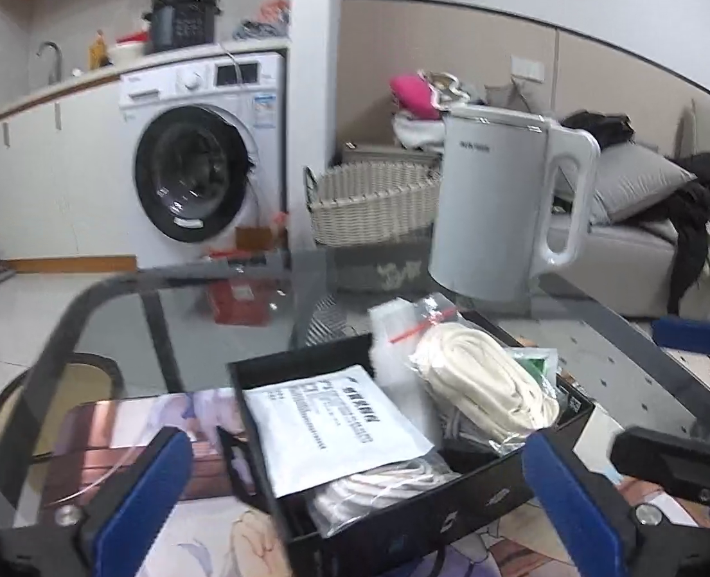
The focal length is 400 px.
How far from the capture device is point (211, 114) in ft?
3.606

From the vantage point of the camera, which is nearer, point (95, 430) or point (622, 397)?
point (95, 430)

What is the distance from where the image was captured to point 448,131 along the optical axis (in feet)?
1.414

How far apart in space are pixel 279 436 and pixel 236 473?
0.289ft

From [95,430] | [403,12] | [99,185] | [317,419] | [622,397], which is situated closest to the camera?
[317,419]

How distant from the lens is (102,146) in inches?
50.29

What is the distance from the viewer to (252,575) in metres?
0.163

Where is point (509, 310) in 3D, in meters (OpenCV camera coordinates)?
(0.181, 0.024, 0.438)

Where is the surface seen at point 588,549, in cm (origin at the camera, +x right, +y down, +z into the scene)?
(5.1, 5.6, 6.0)

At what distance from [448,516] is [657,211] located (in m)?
1.545

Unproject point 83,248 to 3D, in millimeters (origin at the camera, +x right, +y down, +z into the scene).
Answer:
(-1245, -206, 1495)

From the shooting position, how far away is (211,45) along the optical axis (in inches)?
43.56

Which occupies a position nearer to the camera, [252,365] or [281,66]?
[252,365]

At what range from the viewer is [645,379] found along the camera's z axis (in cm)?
32.0

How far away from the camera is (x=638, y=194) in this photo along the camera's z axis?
1.115 metres

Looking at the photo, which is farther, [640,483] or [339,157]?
[339,157]

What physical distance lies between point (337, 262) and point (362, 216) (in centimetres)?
55.3

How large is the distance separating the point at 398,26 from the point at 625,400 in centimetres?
178.7

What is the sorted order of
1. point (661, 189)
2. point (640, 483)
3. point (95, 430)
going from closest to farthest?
point (640, 483), point (95, 430), point (661, 189)

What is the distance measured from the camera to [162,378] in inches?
12.17

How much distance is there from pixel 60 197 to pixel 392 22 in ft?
5.524

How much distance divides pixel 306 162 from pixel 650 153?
4.286 ft

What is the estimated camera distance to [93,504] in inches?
2.45
